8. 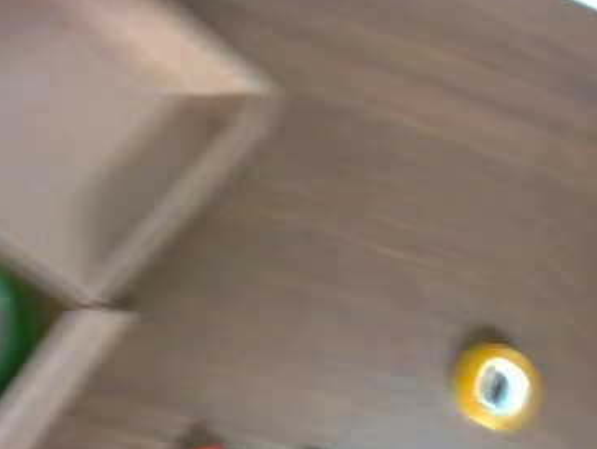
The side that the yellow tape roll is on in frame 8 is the right.
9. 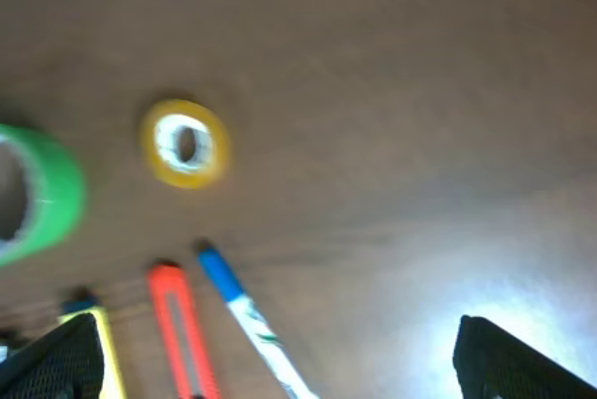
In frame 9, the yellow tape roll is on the left.
